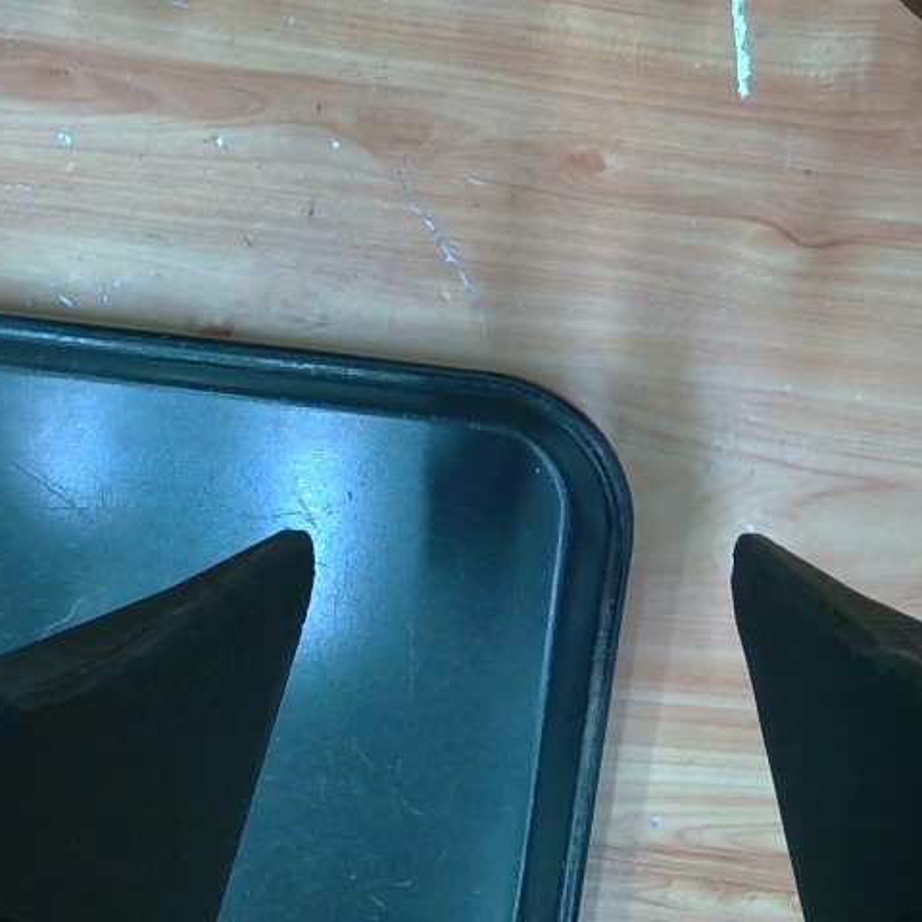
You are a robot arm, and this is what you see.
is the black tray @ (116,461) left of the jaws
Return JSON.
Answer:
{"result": true}
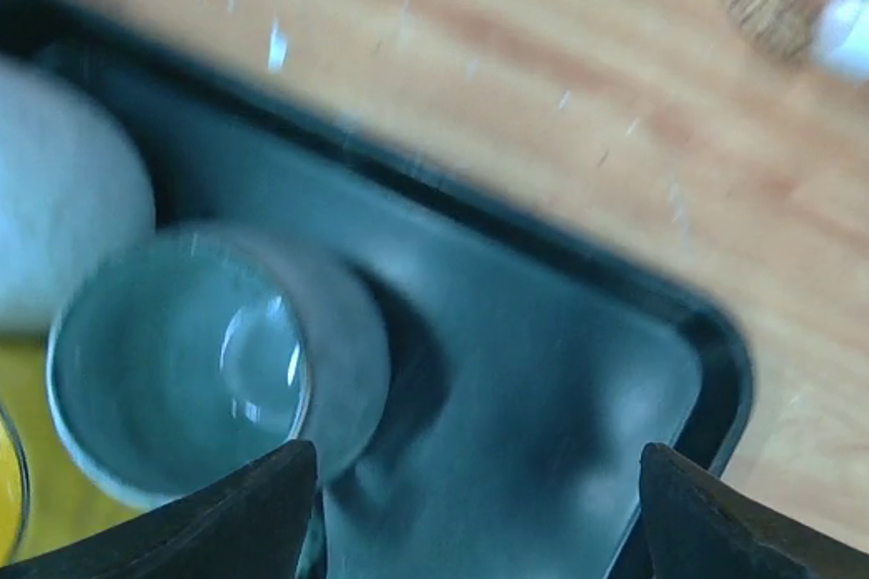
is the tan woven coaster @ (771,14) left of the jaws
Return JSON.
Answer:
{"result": false}
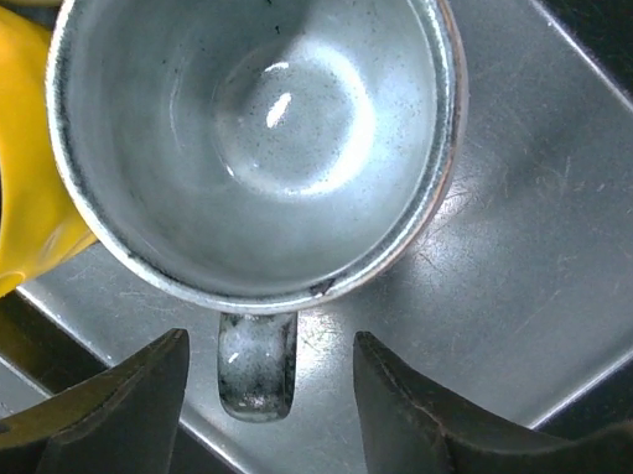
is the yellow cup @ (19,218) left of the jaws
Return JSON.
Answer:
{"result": true}
